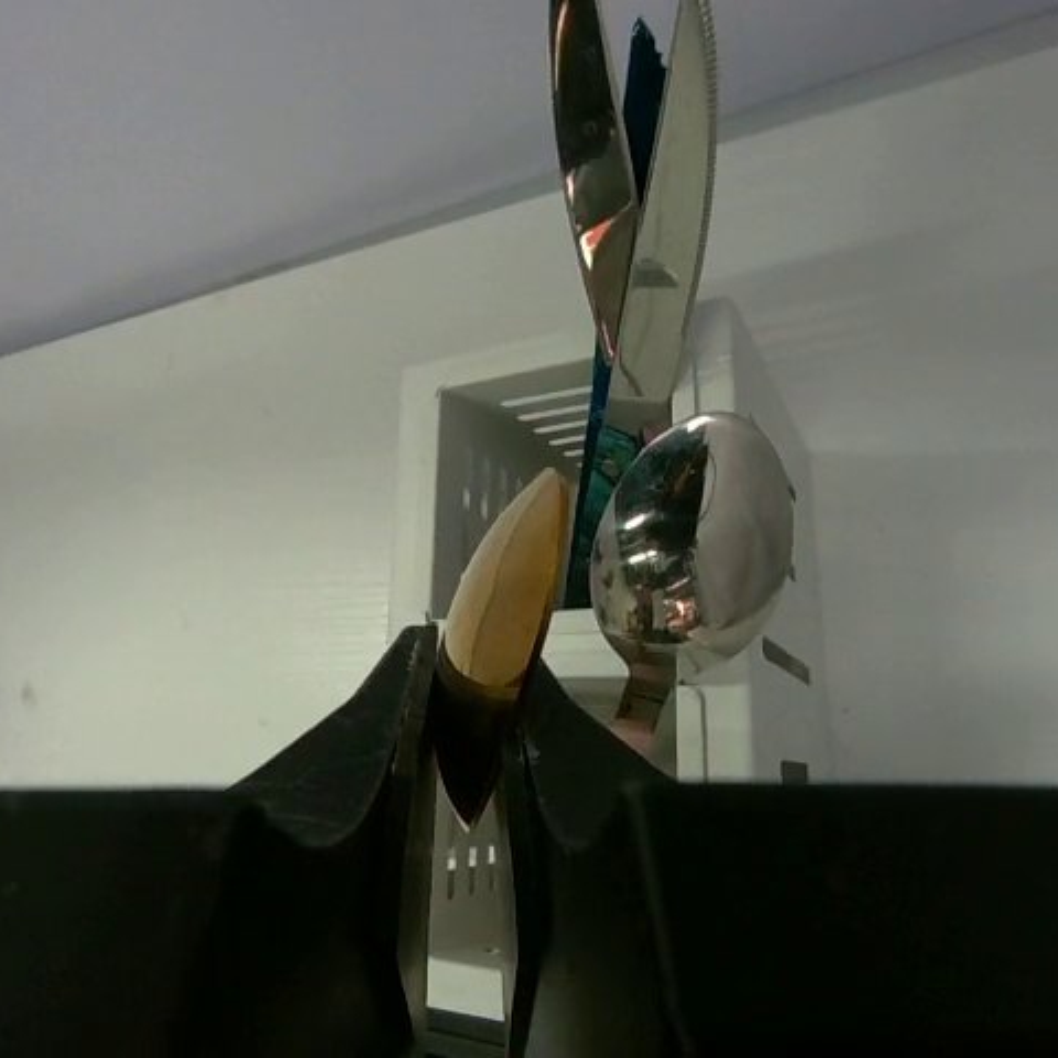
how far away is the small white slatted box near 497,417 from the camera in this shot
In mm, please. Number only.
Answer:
293
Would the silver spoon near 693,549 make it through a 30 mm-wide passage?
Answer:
nope
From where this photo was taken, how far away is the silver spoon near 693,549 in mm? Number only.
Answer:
188
